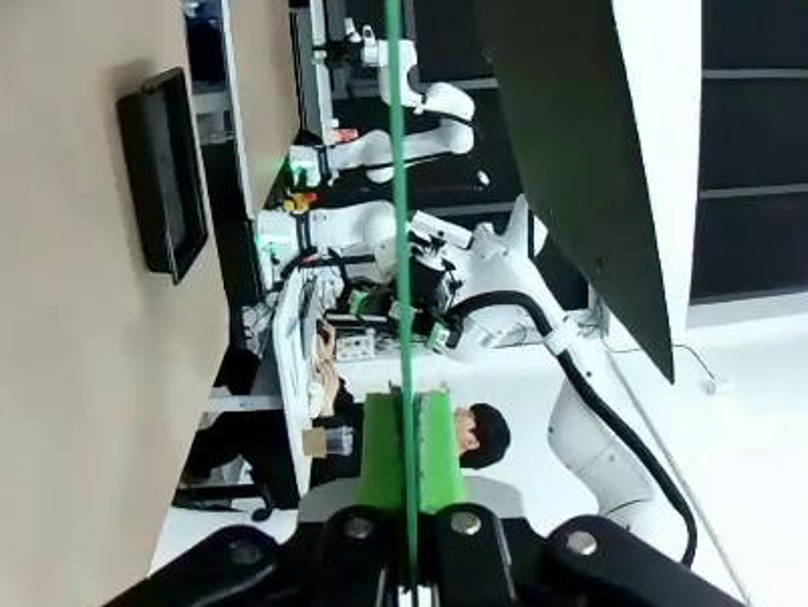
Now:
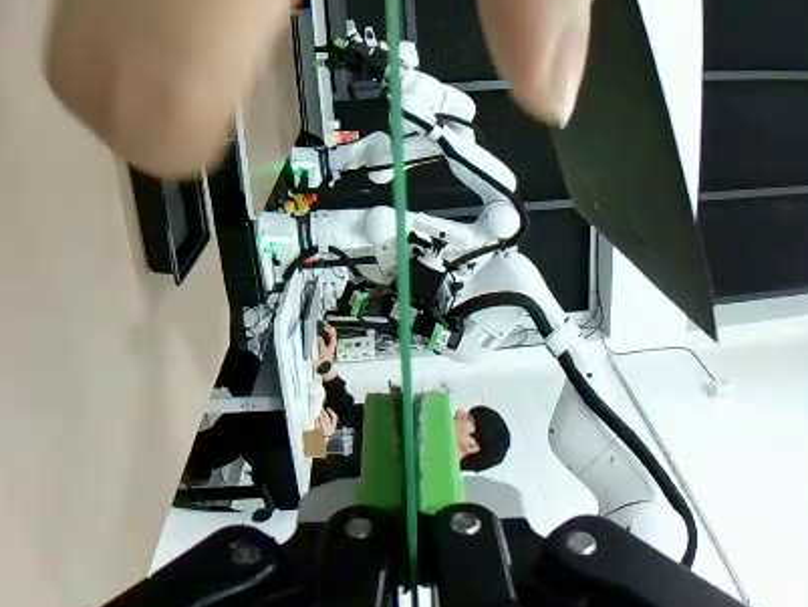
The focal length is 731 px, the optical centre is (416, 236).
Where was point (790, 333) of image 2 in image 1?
[790, 331]
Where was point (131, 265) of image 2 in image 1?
[129, 265]
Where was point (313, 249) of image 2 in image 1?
[312, 248]
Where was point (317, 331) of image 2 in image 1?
[316, 330]
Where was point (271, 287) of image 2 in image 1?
[269, 286]
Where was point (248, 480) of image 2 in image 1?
[248, 480]
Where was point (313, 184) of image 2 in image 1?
[312, 183]
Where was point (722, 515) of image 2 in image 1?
[721, 513]
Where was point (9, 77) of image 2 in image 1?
[6, 77]
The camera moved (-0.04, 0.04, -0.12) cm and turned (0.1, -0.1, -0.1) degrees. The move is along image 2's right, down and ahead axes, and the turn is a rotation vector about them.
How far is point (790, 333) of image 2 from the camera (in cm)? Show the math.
Same point in image 1: (790, 331)
Lens distortion: too large to triangulate
Estimated depth ≈ 498.5 cm
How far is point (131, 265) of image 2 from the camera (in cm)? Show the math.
Same point in image 1: (129, 265)
Lens distortion: too large to triangulate
Estimated depth ≈ 60.3 cm
